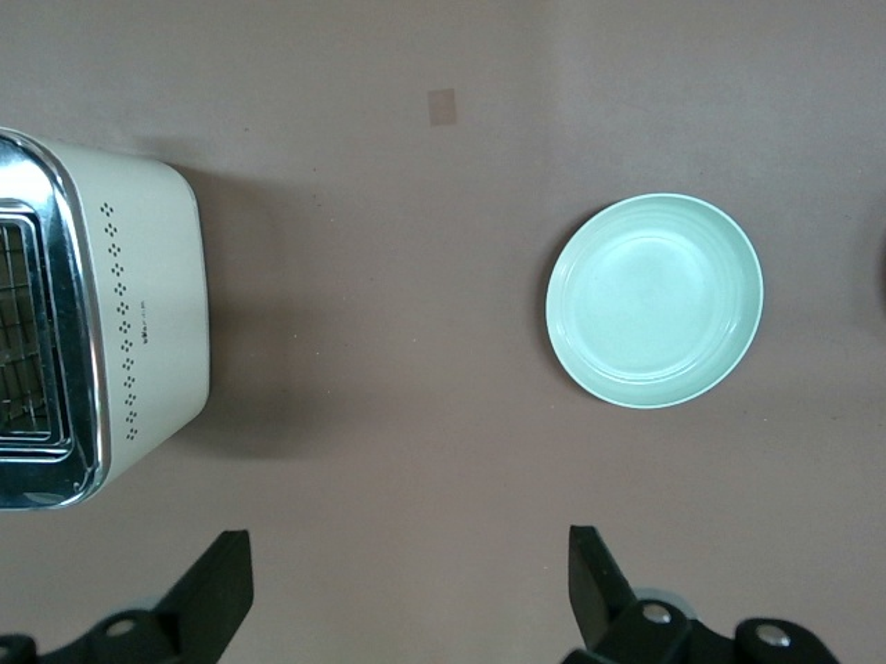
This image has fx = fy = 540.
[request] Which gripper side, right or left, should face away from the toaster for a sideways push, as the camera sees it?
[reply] Right.
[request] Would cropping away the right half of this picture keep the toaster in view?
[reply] Yes.
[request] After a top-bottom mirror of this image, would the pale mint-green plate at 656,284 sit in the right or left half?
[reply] Right.
